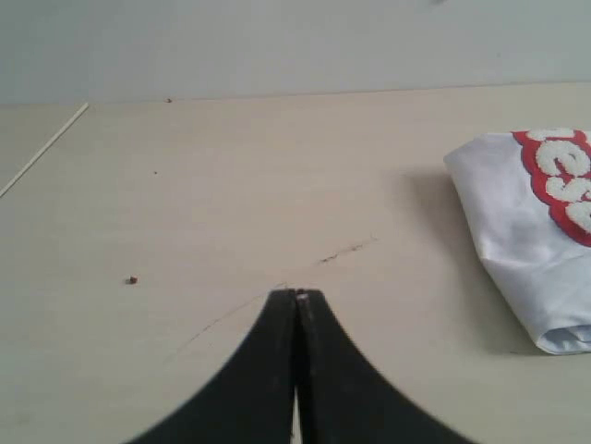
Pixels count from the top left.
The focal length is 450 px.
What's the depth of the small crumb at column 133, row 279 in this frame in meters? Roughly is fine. I'd say 0.38 metres.
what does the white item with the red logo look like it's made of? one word fabric
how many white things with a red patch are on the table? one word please one
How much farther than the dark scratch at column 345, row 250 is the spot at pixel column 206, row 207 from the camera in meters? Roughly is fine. About 0.06 metres further away.
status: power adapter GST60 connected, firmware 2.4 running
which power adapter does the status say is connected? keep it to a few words the GST60
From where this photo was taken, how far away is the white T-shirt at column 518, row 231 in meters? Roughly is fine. About 0.37 metres from the camera.
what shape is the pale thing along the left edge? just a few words long, thin and straight
